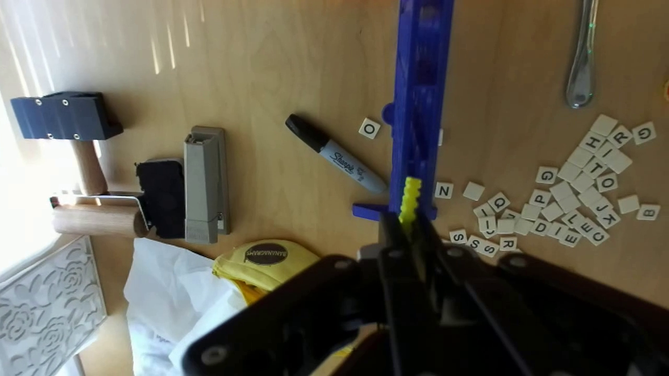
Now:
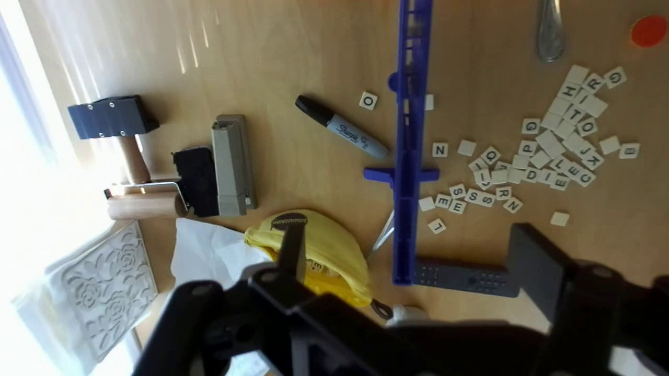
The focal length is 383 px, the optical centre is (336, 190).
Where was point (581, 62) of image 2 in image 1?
[610, 113]
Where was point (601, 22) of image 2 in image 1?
[638, 71]
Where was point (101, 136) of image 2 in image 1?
[50, 137]
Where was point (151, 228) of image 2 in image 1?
[105, 244]
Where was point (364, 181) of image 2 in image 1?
[353, 217]
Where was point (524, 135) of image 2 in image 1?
[538, 184]
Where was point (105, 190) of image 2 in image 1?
[52, 198]
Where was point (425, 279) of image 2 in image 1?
hidden
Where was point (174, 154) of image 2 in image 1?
[138, 165]
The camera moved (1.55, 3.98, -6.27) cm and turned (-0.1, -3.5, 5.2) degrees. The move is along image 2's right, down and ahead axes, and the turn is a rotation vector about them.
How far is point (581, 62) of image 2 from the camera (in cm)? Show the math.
In image 1: (610, 113)
Lens distortion: small
Corrected for the turn = (610, 113) rotated by (0.1, 3.5, -5.2) degrees = (638, 82)
Parallax in x = 638 - 581 = 57 px
Pixels from centre = 638 - 336 = 302 px
Depth = (focal length * move right - pixels from centre * move ahead) / parallax = (383 * 1.55 - 302 * (-6.27)) / 57 = (593.65 - (-1893.54)) / 57 = 2487.19 / 57 = 43.6 cm
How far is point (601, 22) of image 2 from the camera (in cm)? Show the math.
In image 1: (638, 71)
Lens distortion: small
Corrected for the turn = (638, 71) rotated by (0.1, 3.5, -5.2) degrees = (665, 35)
Parallax in x = 665 - 601 = 64 px
Pixels from centre = 665 - 336 = 329 px
Depth = (focal length * move right - pixels from centre * move ahead) / parallax = (383 * 1.55 - 329 * (-6.27)) / 64 = (593.65 - (-2062.83)) / 64 = 2656.48 / 64 = 41.5 cm
